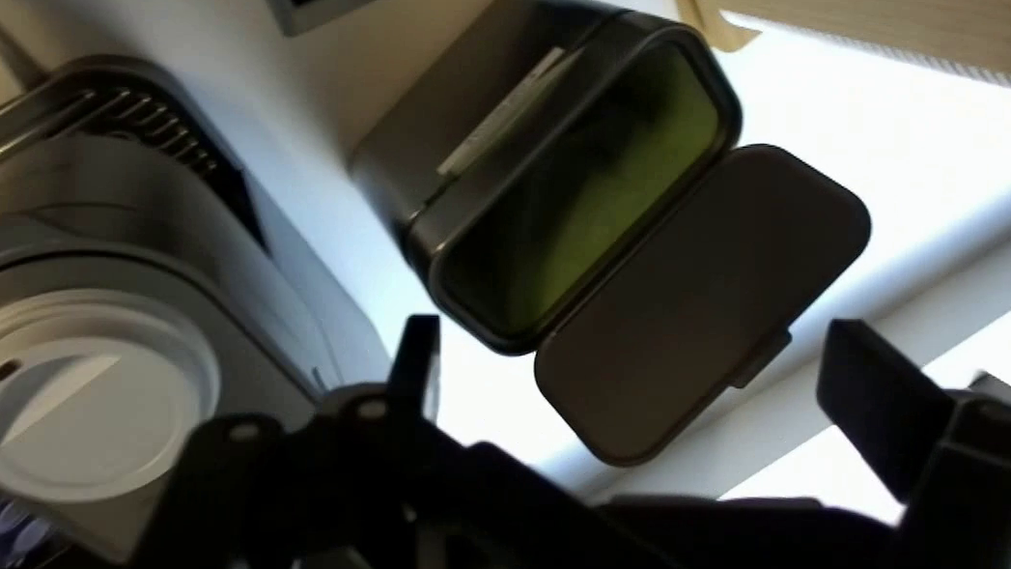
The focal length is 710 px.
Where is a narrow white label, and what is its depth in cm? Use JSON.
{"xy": [477, 142], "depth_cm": 48.9}
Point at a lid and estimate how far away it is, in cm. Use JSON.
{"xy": [82, 444], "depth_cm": 34.1}
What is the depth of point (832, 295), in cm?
97.0
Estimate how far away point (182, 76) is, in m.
0.545
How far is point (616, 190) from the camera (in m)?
0.530
